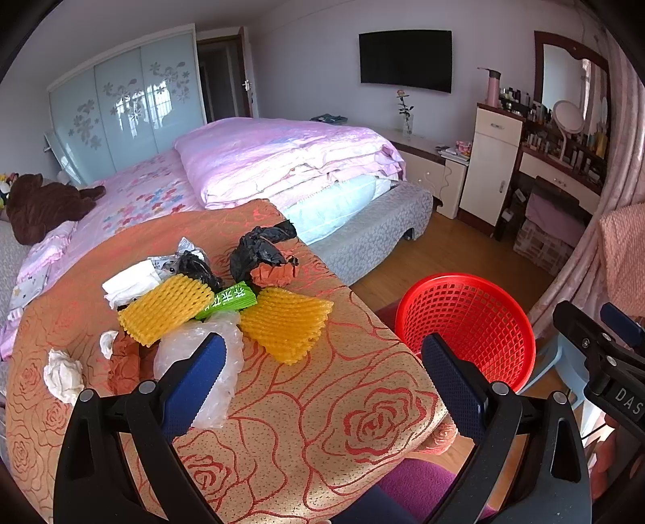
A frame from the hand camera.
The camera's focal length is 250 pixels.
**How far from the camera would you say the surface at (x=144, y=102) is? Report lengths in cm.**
~210.8 cm

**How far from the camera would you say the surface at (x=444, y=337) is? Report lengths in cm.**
~40.0 cm

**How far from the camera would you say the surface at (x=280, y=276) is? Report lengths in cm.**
~23.8 cm

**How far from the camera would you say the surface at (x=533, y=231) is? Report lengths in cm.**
~106.1 cm

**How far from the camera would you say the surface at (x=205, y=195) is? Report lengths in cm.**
~64.8 cm

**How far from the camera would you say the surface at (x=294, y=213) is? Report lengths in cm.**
~80.7 cm

